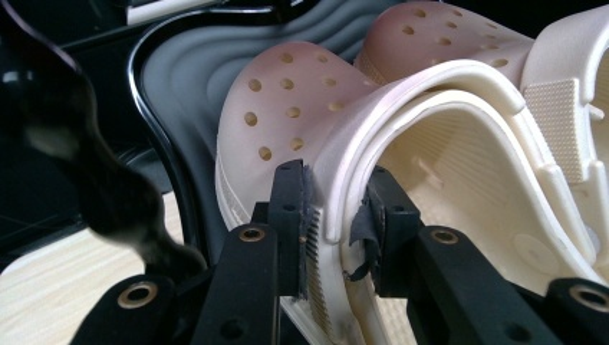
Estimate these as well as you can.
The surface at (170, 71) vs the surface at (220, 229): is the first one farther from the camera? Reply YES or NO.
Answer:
YES
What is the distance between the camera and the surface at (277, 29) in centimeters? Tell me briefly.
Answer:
Somewhere near 26.7 cm.
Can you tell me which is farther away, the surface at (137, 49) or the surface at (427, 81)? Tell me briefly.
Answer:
My answer is the surface at (137, 49).
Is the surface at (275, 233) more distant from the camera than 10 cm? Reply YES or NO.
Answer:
NO
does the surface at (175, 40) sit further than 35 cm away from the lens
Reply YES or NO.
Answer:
NO
